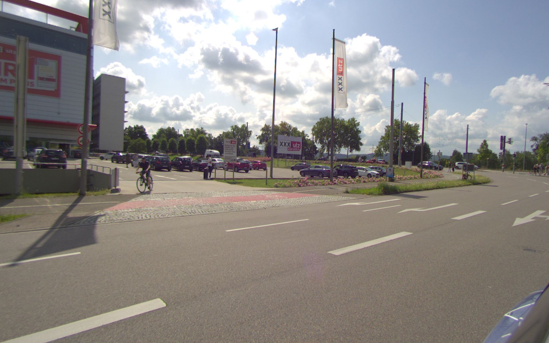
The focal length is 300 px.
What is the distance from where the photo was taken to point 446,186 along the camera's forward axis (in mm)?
23412

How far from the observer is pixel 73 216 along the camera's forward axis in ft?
27.6

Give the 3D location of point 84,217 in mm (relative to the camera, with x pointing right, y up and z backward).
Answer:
(-5323, -1248, -8433)

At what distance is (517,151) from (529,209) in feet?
163

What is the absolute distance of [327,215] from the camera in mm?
9636

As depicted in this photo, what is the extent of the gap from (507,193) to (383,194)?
7722mm

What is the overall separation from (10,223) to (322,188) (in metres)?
14.7

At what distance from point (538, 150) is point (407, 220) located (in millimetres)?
93539

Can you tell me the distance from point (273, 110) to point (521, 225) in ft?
71.1

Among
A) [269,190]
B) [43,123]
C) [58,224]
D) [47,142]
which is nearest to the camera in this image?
[58,224]

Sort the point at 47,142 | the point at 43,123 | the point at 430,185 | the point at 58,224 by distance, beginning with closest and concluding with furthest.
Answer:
the point at 58,224, the point at 430,185, the point at 43,123, the point at 47,142

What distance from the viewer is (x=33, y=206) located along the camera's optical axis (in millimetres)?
9588

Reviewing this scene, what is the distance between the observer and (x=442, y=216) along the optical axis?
9.65 meters

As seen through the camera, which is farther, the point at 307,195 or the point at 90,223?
the point at 307,195

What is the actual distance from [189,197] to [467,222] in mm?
10201

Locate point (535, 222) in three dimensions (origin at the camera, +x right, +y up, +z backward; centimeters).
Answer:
(728, -137, -851)

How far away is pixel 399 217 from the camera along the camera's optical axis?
942 cm

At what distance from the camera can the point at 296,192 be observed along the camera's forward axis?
16.9 metres

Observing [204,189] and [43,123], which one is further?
[43,123]

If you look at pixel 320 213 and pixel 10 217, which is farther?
pixel 320 213

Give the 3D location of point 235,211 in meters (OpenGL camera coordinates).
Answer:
(-1.33, -1.33, -10.39)

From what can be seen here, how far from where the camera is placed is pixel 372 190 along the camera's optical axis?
17623 mm

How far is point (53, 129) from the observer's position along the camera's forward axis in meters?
58.9
